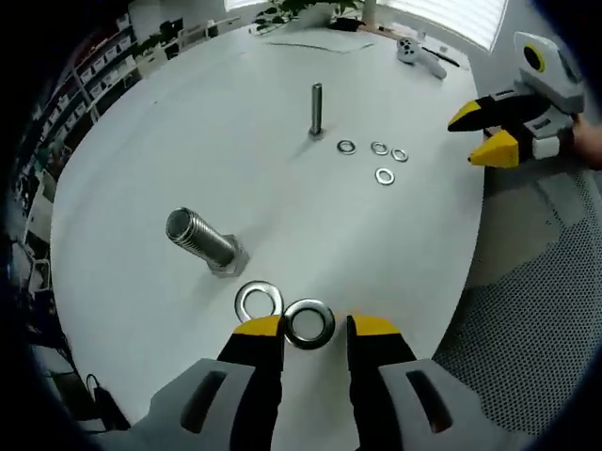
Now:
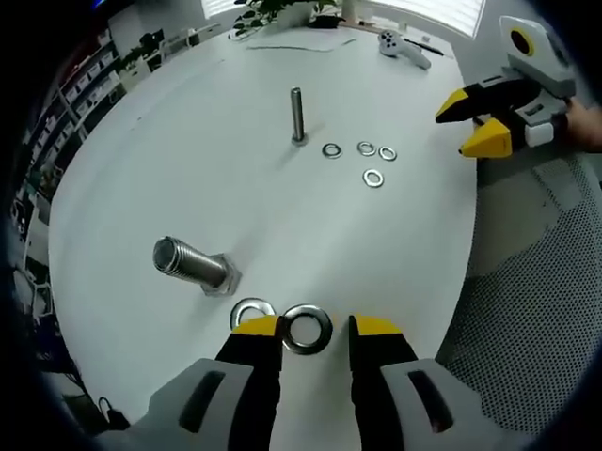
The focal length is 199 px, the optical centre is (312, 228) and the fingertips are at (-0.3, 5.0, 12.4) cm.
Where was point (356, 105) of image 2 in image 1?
[372, 107]
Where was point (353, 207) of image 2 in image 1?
[363, 202]
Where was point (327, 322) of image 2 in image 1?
[330, 317]
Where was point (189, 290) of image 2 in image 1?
[196, 268]
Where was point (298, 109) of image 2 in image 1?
[318, 104]
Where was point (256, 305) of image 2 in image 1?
[262, 288]
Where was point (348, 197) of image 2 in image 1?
[359, 194]
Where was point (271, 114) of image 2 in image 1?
[289, 108]
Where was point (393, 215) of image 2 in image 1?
[402, 214]
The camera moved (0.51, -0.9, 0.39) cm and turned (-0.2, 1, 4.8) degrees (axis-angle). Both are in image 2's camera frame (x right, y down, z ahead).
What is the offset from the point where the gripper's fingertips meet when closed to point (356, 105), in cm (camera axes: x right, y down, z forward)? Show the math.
Match in image 1: (372, 107)
Lens distortion: too large to triangulate
Depth ≈ 21.5 cm
Right of the camera ≈ 5.6 cm
Down from the camera ≈ -15.7 cm
Offset = (right, down, depth) − fingertips = (5.6, -15.7, 21.5) − (-0.3, 5.0, 12.4) = (5.9, -20.7, 9.1) cm
Between the fingers? no
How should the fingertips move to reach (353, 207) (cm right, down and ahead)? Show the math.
Match in image 1: (363, 202)
Lens distortion: small
Without the rotation = (363, 202) rotated by (0.2, -1, -4.8) degrees = (357, 197)
Disparity in y = 197 − 207 = -10 px
Pixels from centre = 197 − 228 = -31 px
Depth = (focal length × move down − pixels from centre × move ahead) ÷ disparity = (199 × (-0.9) − (-31) × 0.39) ÷ (-10) = (-179.1 − (-12.09)) ÷ (-10) = -167.01 ÷ (-10) = 16.7 cm
Right of the camera = (x − centre x) × depth ÷ focal length = (353 − 312) × 16.7 ÷ 199 = 3.4 cm
Down from the camera = (y − centre y) × depth ÷ focal length = (207 − 228) × 16.7 ÷ 199 = -1.8 cm
Offset = (right, down, depth) − fingertips = (3.4, -1.8, 16.7) − (-0.3, 5.0, 12.4) = (3.7, -6.8, 4.3) cm
Between the fingers? no
